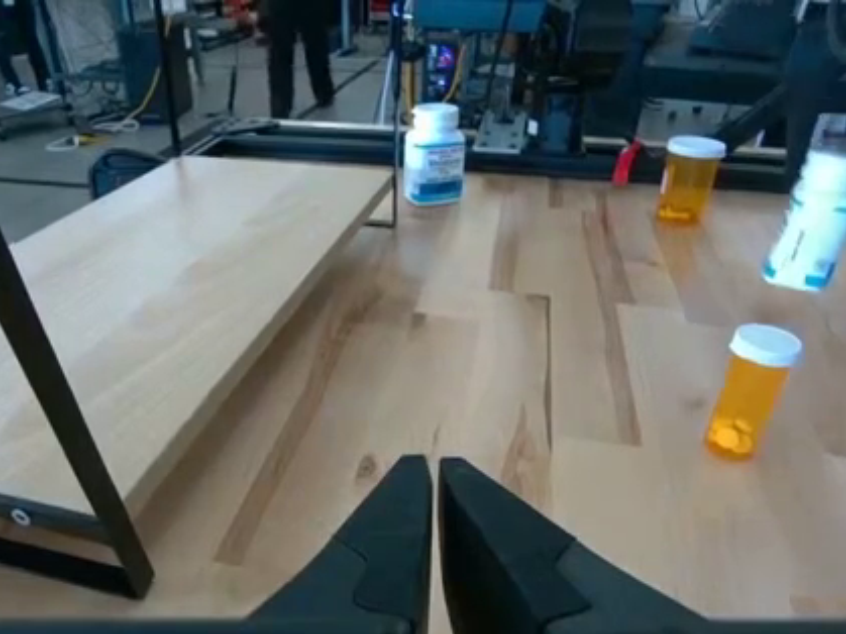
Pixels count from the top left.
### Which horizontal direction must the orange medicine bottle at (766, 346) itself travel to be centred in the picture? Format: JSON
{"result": "left"}

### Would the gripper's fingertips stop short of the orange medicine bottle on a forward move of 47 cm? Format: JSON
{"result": false}

